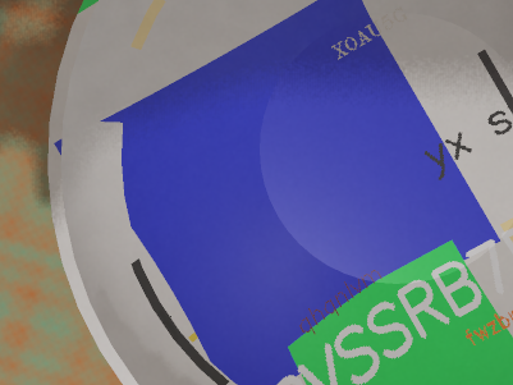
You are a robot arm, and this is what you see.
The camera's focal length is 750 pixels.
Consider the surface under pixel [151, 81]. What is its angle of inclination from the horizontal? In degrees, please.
45

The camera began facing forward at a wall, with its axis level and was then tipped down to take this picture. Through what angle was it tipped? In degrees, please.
81

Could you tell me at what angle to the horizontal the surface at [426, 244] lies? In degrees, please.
0

